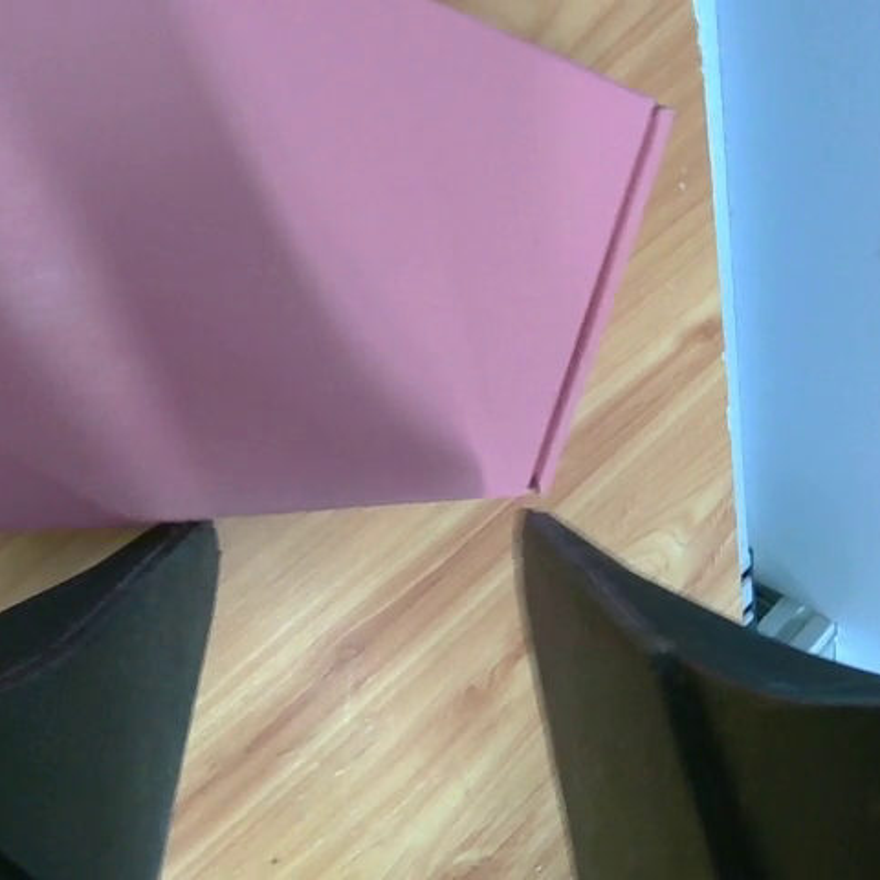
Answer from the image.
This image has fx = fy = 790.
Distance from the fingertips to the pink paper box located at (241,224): 2.3 in.
